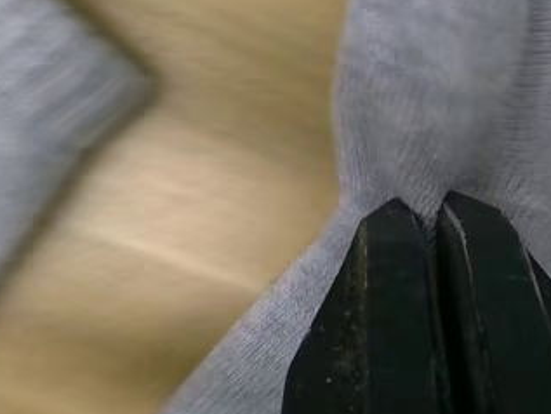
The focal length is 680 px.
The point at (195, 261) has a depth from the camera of 11 centimetres.
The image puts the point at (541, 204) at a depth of 10 centimetres.
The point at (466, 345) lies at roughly 7 centimetres from the camera.
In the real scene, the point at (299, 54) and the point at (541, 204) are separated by 4 centimetres, point to point.
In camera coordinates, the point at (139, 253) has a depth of 11 centimetres.
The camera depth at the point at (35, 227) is 11 centimetres.
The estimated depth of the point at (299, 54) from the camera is 10 centimetres.
